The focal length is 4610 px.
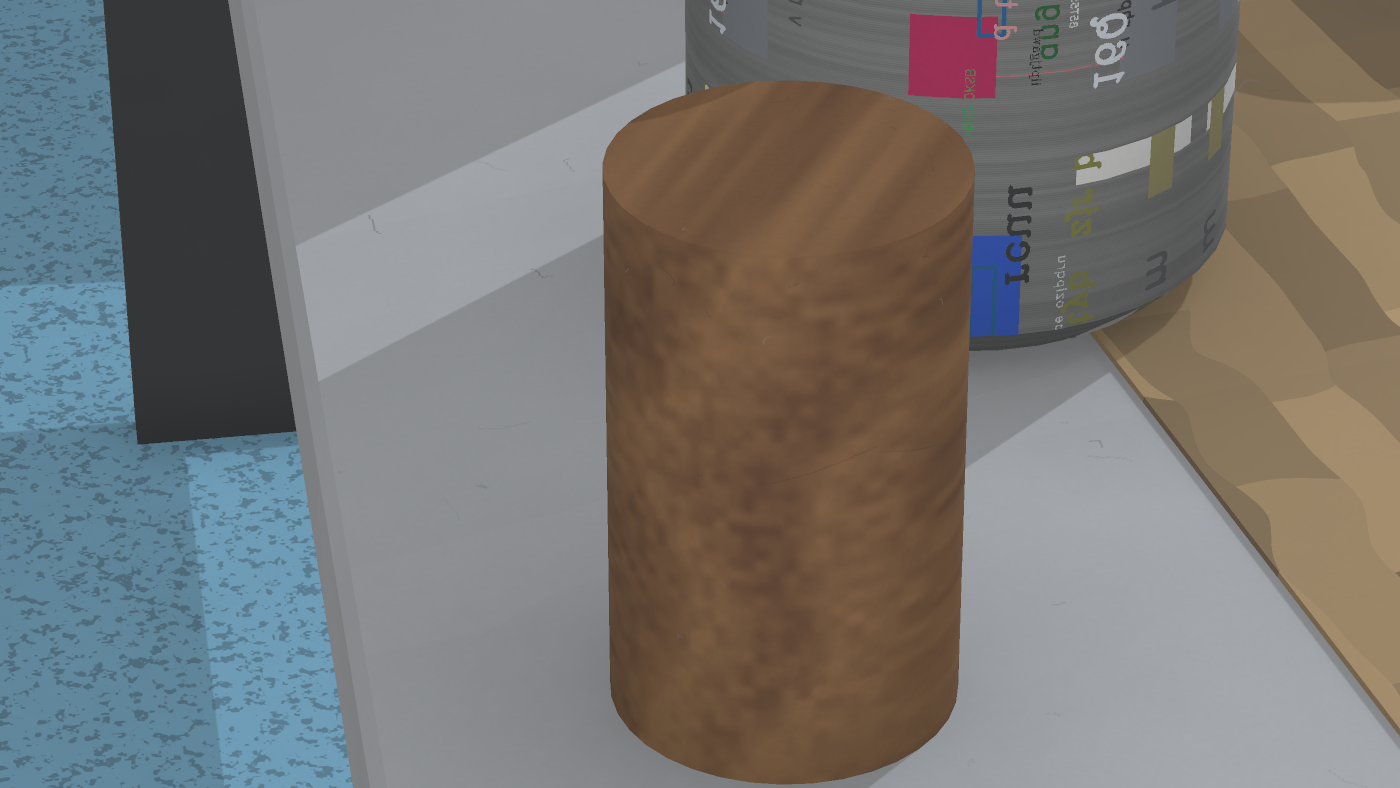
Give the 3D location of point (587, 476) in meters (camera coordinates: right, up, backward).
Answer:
(-0.016, -0.012, -0.652)

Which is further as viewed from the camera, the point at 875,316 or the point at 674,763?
the point at 674,763

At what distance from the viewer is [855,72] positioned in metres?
0.65

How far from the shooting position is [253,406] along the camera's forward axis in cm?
202.9

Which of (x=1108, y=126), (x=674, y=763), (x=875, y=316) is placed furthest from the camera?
(x=1108, y=126)

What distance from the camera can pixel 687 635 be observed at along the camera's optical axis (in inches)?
22.89

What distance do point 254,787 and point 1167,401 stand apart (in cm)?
117.8

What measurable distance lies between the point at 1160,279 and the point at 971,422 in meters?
0.04

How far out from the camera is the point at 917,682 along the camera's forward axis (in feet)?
1.93

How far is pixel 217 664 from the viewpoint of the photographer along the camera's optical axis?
74.13 inches

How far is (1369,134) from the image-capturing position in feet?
2.42

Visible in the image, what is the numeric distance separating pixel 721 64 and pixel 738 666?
0.12 meters

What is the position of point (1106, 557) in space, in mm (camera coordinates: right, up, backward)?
(56, -23, -634)

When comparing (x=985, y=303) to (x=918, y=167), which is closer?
(x=918, y=167)

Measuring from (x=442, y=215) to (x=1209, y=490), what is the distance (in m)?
0.14

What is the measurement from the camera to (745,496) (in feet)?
1.86

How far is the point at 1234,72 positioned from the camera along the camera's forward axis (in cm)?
68.5
